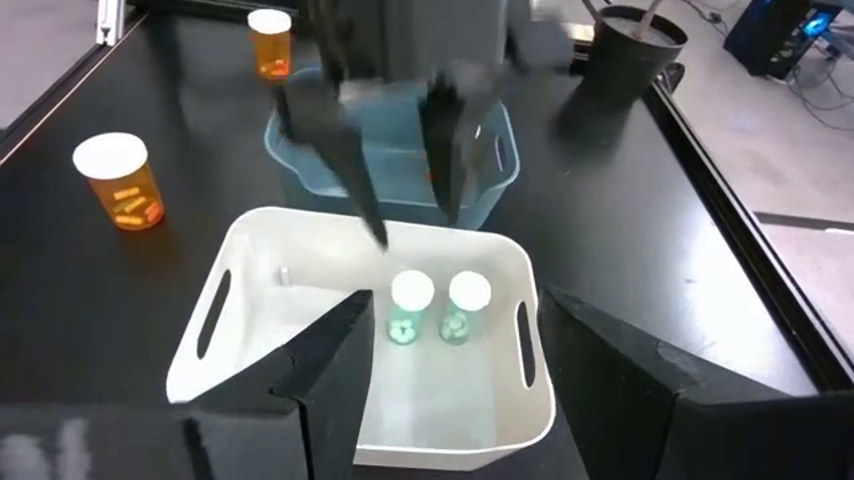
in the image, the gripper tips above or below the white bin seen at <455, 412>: Above
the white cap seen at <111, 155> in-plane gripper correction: 9.4 in to the left, 0.0 in up
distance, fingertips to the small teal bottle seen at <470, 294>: 6.7 in
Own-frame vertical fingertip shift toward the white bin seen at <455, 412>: Down
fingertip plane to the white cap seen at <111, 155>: 8.5 in
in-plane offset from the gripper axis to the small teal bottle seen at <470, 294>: 0.7 in to the right, 3.0 in down
